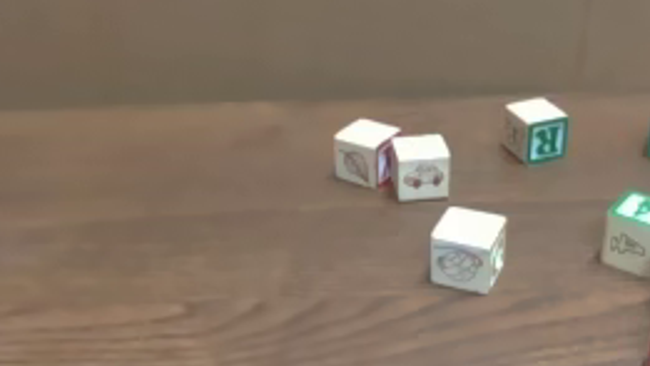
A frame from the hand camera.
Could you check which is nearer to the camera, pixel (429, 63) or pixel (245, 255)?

Pixel (245, 255).

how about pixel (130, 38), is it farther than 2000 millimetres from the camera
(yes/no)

No.

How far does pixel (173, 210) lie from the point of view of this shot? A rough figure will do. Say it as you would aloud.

Four hundred eighty-four millimetres.

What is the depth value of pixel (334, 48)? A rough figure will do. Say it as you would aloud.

Six hundred ten millimetres.

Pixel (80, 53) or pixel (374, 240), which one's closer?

Pixel (374, 240).

